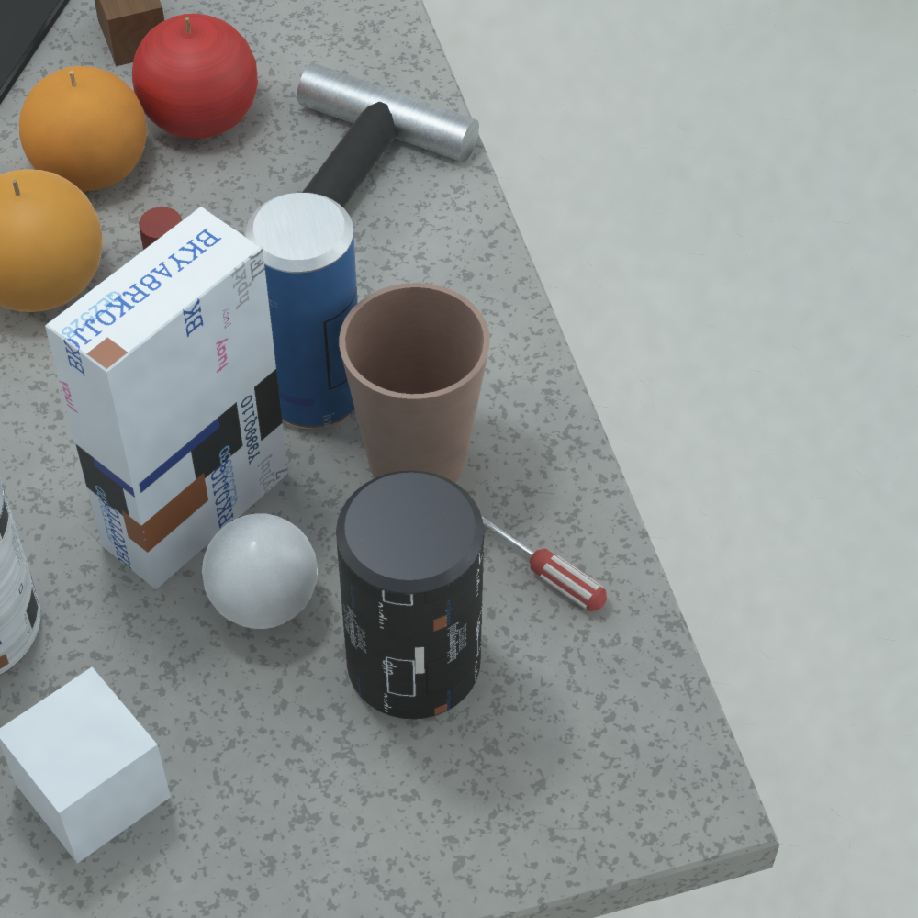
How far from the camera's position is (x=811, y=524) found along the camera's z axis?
1921mm

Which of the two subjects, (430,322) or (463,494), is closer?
(463,494)

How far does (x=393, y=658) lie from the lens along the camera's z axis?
2.933 ft

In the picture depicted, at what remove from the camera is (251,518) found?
3.116 feet

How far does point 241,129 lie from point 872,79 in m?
1.30

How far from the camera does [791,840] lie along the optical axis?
5.644 feet

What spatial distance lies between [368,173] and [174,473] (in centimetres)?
28.7

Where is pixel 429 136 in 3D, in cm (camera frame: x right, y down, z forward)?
(-1.8, -19.2, 115.3)

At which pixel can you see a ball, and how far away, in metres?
(260,571), 0.931 metres

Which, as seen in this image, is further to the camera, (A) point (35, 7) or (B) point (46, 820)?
(A) point (35, 7)

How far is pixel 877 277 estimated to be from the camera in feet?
6.93

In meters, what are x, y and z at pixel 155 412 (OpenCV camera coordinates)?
(-0.139, -0.021, 0.893)

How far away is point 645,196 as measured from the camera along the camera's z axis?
218.3cm

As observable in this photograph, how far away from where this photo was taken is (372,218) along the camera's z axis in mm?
1139

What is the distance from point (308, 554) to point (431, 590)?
119 millimetres

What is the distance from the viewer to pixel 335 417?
40.93 inches

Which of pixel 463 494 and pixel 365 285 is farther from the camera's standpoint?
pixel 365 285

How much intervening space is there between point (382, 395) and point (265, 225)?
103mm
